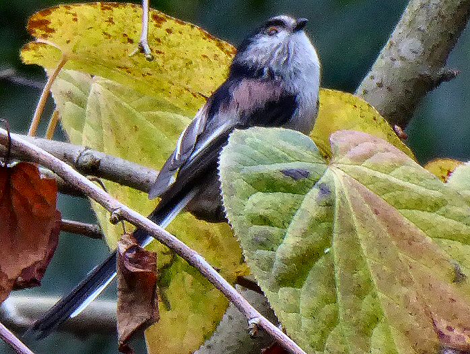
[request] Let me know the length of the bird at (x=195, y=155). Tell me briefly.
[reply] Roughly 0.16 m at its longest.
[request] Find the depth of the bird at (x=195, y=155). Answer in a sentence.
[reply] The camera is 0.40 m from the bird at (x=195, y=155).
